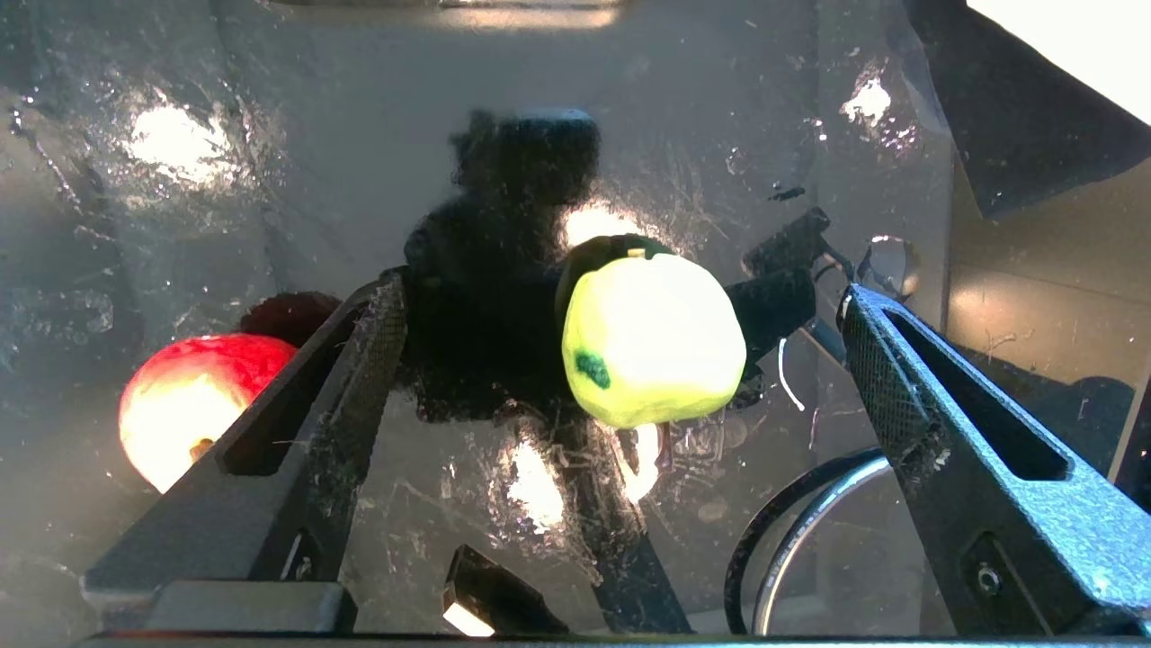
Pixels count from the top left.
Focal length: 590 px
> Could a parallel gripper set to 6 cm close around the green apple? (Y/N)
Y
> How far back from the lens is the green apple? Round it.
10 cm
